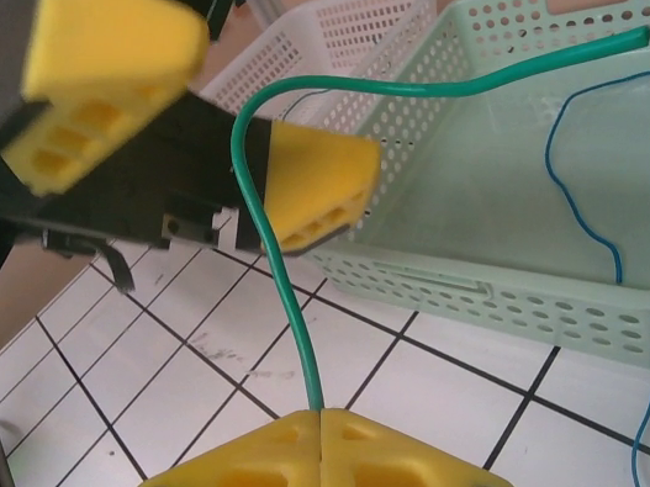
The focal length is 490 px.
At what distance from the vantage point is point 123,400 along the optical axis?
1.476 ft

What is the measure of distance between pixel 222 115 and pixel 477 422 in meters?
0.23

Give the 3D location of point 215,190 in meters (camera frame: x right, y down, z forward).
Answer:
(-0.048, -0.023, 0.213)

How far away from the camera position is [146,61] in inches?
4.15

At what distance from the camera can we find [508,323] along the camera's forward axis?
304 mm

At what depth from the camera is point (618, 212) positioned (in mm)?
341

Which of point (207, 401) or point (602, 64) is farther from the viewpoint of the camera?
point (602, 64)

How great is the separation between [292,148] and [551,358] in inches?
8.19

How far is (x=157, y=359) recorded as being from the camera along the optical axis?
0.47 m

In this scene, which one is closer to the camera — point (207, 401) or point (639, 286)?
point (639, 286)

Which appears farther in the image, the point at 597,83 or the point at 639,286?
the point at 597,83

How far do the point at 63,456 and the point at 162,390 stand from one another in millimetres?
114

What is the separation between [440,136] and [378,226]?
0.412 ft

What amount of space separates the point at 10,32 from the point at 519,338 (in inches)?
11.96

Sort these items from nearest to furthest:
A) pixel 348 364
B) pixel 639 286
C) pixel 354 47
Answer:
pixel 639 286
pixel 348 364
pixel 354 47

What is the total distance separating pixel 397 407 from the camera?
31.9cm

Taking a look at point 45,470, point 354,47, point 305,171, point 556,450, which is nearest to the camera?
point 305,171

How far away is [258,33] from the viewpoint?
34.46 inches

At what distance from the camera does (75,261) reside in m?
0.72

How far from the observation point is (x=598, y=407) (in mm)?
265

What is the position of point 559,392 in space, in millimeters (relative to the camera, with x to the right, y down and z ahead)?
(135, 86, 280)

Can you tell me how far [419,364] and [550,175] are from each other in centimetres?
18.8

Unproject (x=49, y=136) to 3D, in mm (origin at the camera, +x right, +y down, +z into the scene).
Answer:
(-67, -26, 117)
